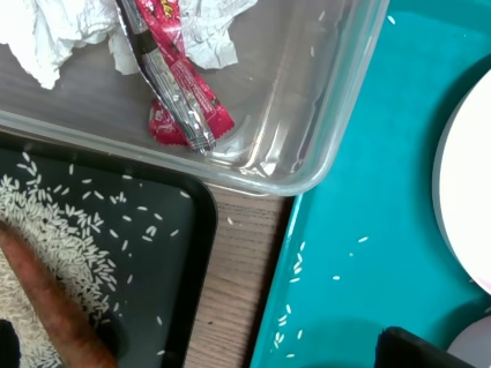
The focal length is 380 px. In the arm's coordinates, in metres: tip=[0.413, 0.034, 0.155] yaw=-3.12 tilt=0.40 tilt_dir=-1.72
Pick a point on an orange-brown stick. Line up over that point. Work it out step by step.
Orange-brown stick: pixel (53, 306)
Spot straight below the gripper: (180, 243)
Error right in the image ≈ -0.078 m
Error up in the image ≈ -0.036 m
Image right, in the arm's axes = (cos(yaw), sin(yaw)) = (cos(-3.12), sin(-3.12)) = (-1.000, -0.022)
Image up, in the arm's axes = (-sin(yaw), cos(yaw)) = (0.022, -1.000)
Move = error right × image right + error up × image up = -0.078 × (-1.000, -0.022) + (-0.036) × (0.022, -1.000) = (0.077, 0.038) m
Goal = tip + move = (0.413, 0.034) + (0.077, 0.038) = (0.490, 0.072) m
Length of the move = √(0.077² + 0.038²) = 0.086 m
Lined up before moving (within 0.02 m)? 0.086 ≥ 0.02, so no
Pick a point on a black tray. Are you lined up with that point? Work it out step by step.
Black tray: pixel (200, 249)
Spot straight below the gripper: (180, 243)
Error right in the image ≈ 0.014 m
Error up in the image ≈ -0.004 m
Image right, in the arm's axes = (cos(yaw), sin(yaw)) = (cos(-3.12), sin(-3.12)) = (-1.000, -0.022)
Image up, in the arm's axes = (-sin(yaw), cos(yaw)) = (0.022, -1.000)
Move = error right × image right + error up × image up = 0.014 × (-1.000, -0.022) + (-0.004) × (0.022, -1.000) = (-0.014, 0.004) m
Goal = tip + move = (0.413, 0.034) + (-0.014, 0.004) = (0.399, 0.038) m
Length of the move = √((-0.014)² + 0.004²) = 0.015 m
Lined up (within 0.02 m)? 0.015 < 0.02, so yes
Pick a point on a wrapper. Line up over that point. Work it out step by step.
Wrapper: pixel (173, 80)
Spot straight below the gripper: (180, 243)
Error right in the image ≈ -0.005 m
Error up in the image ≈ 0.093 m
Image right, in the arm's axes = (cos(yaw), sin(yaw)) = (cos(-3.12), sin(-3.12)) = (-1.000, -0.022)
Image up, in the arm's axes = (-sin(yaw), cos(yaw)) = (0.022, -1.000)
Move = error right × image right + error up × image up = -0.005 × (-1.000, -0.022) + 0.093 × (0.022, -1.000) = (0.007, -0.093) m
Goal = tip + move = (0.413, 0.034) + (0.007, -0.093) = (0.420, -0.059) m
Length of the move = √(0.007² + (-0.093)²) = 0.093 m
Lined up before moving (within 0.02 m)? 0.093 ≥ 0.02, so no
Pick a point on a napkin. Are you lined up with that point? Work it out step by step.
Napkin: pixel (53, 28)
Spot straight below the gripper: (180, 243)
Error right in the image ≈ -0.067 m
Error up in the image ≈ 0.119 m
Image right, in the arm's axes = (cos(yaw), sin(yaw)) = (cos(-3.12), sin(-3.12)) = (-1.000, -0.022)
Image up, in the arm's axes = (-sin(yaw), cos(yaw)) = (0.022, -1.000)
Move = error right × image right + error up × image up = -0.067 × (-1.000, -0.022) + 0.119 × (0.022, -1.000) = (0.070, -0.118) m
Goal = tip + move = (0.413, 0.034) + (0.070, -0.118) = (0.483, -0.084) m
Length of the move = √(0.070² + (-0.118)²) = 0.137 m
Lined up (within 0.02 m)? 0.137 ≥ 0.02, so no
